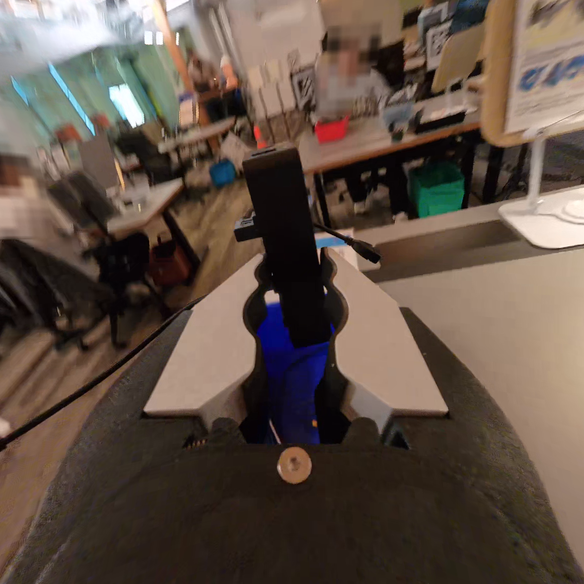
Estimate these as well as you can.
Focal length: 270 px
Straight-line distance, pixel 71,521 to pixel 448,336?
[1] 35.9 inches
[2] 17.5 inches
[2] 17.5 inches
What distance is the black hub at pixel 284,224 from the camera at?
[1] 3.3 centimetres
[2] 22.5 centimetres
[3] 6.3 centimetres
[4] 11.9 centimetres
[4] 11.9 centimetres
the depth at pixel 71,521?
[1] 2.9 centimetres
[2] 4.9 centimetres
[2] 4.9 centimetres
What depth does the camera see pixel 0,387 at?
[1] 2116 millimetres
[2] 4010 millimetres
[1] 2116 millimetres
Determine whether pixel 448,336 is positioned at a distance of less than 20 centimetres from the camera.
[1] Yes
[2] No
[2] No
